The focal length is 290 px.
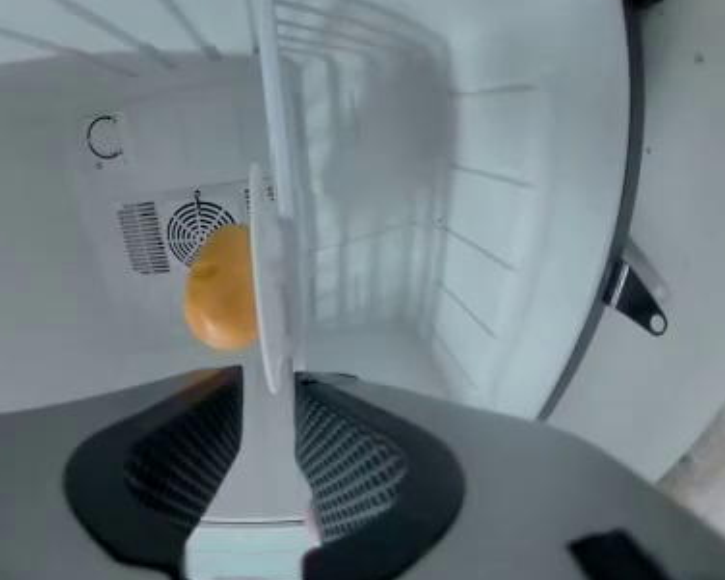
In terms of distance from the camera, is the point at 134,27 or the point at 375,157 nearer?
the point at 134,27

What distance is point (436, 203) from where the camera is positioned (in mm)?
306

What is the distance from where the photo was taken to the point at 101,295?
0.827ft

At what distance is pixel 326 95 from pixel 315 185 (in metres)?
0.10

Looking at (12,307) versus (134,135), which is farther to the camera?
(134,135)

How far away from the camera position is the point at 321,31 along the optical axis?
0.16 metres

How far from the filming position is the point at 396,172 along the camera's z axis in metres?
0.31

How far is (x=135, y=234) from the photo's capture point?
0.25 metres

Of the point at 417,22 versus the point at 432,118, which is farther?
the point at 432,118

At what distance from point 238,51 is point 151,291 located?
0.29 metres

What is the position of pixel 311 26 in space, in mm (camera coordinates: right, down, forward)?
(-21, -175, 144)

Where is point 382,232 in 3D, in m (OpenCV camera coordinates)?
(0.025, -0.066, 0.340)

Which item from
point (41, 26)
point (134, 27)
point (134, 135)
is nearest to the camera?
point (41, 26)

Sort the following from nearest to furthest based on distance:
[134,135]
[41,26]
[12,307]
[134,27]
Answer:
[41,26]
[134,27]
[12,307]
[134,135]

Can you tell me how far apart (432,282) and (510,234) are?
0.13 metres

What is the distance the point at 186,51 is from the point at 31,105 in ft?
0.50

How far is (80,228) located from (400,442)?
34.6 centimetres

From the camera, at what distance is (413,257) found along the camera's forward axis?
1.200 ft

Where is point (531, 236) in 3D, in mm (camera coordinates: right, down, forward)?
(121, -33, 205)

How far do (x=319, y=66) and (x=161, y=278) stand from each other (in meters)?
0.30

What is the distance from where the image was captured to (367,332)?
40.4cm

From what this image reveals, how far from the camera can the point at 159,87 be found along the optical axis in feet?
0.59

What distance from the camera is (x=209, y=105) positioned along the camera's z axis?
0.21m
